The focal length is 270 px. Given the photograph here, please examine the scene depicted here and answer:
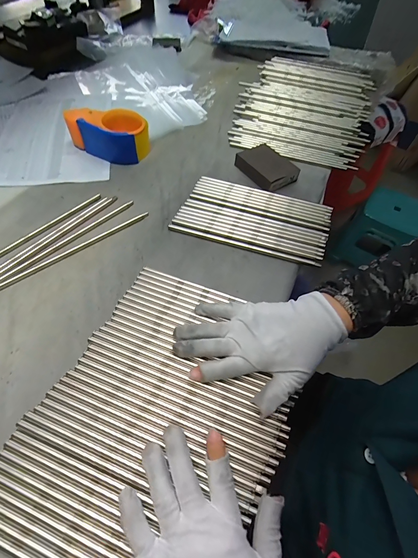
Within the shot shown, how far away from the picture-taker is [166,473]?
0.23 meters

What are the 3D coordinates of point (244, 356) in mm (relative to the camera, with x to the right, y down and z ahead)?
(37, 79, 280)

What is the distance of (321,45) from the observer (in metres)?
0.73

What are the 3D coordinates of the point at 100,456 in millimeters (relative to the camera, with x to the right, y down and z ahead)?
(-99, 162, 250)

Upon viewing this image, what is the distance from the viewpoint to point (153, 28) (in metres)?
1.08

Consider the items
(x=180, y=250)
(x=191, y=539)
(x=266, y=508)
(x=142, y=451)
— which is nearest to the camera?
(x=191, y=539)

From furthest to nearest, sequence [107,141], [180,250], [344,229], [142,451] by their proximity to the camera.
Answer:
1. [344,229]
2. [107,141]
3. [180,250]
4. [142,451]

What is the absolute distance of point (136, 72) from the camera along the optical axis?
704 mm

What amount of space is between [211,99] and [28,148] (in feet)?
1.36

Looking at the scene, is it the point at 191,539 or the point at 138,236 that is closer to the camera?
the point at 191,539

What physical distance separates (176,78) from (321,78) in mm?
351

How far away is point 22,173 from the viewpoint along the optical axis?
1.550ft

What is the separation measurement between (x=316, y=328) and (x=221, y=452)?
0.476 ft

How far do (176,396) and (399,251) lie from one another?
29.3cm

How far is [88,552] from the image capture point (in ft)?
0.71

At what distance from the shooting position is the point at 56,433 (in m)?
0.26

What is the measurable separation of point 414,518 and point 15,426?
32.2 cm

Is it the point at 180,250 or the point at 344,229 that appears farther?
the point at 344,229

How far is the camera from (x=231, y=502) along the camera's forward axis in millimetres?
220

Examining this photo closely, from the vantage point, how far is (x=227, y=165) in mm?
508

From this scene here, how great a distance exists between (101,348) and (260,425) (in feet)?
0.61

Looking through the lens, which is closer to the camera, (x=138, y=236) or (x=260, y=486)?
(x=260, y=486)

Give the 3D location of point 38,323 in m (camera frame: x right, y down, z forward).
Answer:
(-0.199, 0.052, 0.321)
